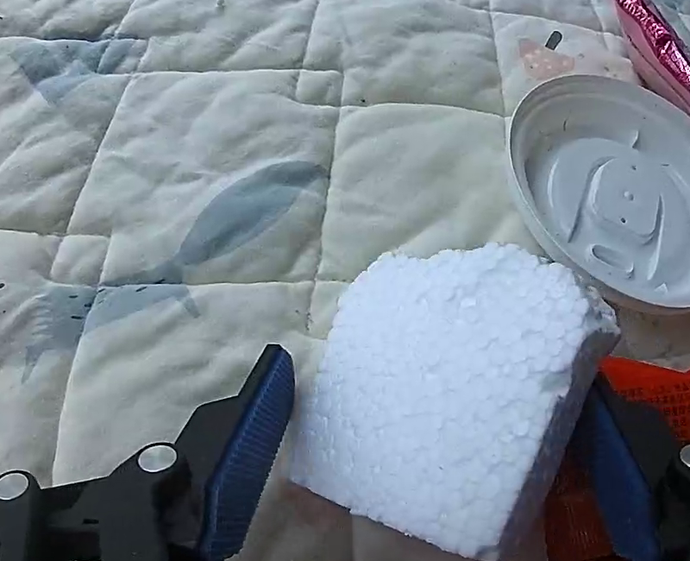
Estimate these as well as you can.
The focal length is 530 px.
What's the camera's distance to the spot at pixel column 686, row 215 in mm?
160 millimetres
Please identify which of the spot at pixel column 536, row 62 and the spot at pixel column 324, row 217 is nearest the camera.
the spot at pixel column 324, row 217
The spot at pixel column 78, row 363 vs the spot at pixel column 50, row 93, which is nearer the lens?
the spot at pixel column 78, row 363
